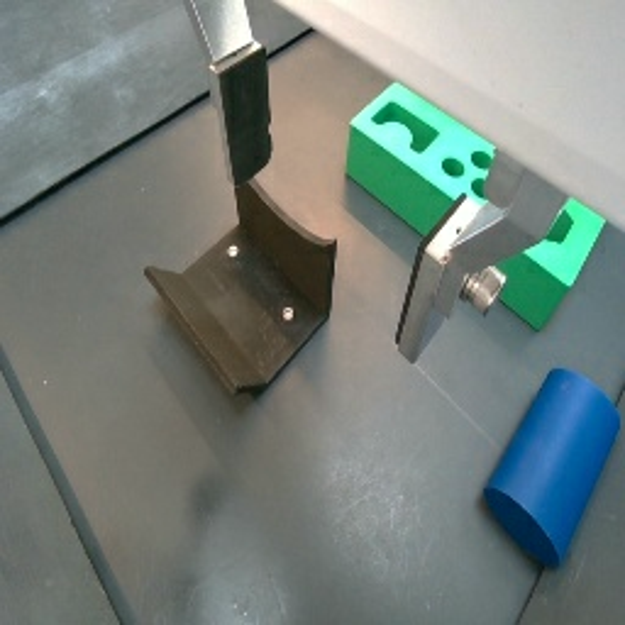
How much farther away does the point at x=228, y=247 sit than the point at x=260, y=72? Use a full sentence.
Along the viewing axis, the point at x=228, y=247 lies beyond the point at x=260, y=72 by 8.7 inches.
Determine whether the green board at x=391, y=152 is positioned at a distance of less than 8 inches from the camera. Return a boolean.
false
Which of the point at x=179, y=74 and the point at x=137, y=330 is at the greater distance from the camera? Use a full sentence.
Comparing the point at x=179, y=74 with the point at x=137, y=330, the object at greater depth is the point at x=179, y=74.
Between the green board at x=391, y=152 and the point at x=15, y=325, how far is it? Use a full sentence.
The distance of the point at x=15, y=325 from the green board at x=391, y=152 is about 14.3 inches.
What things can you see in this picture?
Gripper fingers, a dark bracket, a green block with holes, a blue cylinder
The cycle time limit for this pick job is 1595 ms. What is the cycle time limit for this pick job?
The cycle time limit is 1595 ms.
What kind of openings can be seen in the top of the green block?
Round holes and larger shaped cutouts
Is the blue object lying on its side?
Yes, the blue object is lying on its side.
